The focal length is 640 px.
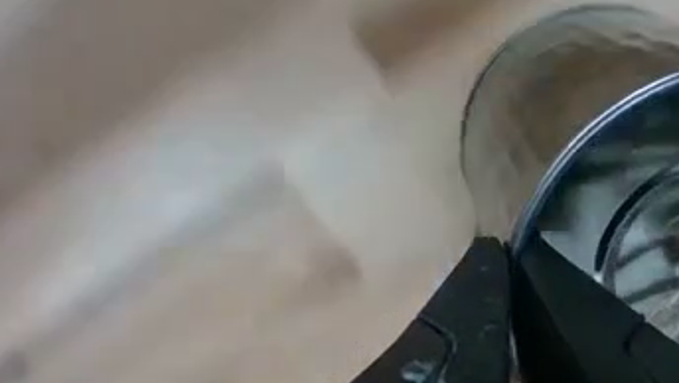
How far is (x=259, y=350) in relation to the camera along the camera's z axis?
8.09 inches

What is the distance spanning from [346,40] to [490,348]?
111mm

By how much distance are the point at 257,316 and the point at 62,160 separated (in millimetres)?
70

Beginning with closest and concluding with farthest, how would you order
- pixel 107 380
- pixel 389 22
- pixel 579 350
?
pixel 579 350
pixel 389 22
pixel 107 380

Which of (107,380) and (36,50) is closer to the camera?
(36,50)

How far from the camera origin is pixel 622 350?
0.210 feet

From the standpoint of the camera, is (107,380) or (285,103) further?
(107,380)

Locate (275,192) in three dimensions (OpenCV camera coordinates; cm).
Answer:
(-1.7, 0.0, 18.3)

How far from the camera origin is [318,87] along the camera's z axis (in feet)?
0.554

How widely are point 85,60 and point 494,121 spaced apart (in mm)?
107

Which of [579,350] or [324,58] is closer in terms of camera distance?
[579,350]

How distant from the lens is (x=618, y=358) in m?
0.062

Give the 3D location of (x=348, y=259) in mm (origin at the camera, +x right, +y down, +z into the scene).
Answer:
(3, 20, 188)

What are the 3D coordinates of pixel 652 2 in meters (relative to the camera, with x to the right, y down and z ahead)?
(0.077, -0.047, 0.146)

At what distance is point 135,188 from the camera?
7.43 inches

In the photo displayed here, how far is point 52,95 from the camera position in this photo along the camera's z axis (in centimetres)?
18.1

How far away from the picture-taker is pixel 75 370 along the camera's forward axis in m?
0.218

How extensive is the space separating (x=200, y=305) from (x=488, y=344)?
146 millimetres

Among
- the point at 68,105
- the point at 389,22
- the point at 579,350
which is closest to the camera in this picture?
the point at 579,350

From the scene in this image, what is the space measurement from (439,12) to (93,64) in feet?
0.295

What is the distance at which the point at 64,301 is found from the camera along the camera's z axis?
20.8 centimetres

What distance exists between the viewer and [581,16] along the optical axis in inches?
5.90

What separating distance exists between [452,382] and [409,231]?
122 millimetres
